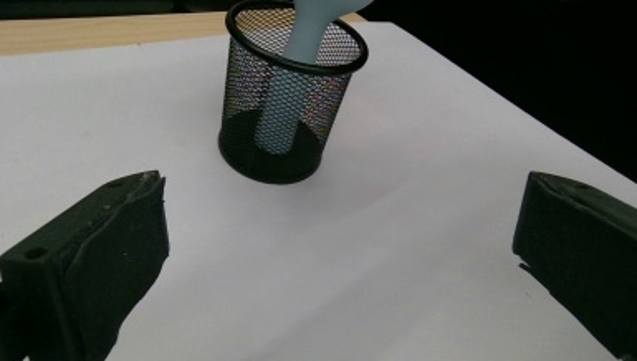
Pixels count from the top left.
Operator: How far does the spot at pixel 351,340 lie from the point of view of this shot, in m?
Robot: It's about 0.201 m away.
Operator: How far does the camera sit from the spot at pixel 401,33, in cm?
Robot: It's 55.0 cm away.
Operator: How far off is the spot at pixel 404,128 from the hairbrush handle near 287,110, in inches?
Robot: The distance is about 7.2 in.
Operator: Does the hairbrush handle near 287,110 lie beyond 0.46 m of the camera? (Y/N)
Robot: N
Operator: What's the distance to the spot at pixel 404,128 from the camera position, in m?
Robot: Depth: 0.369 m.
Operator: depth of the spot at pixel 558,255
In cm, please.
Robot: Somewhere near 7.8 cm.
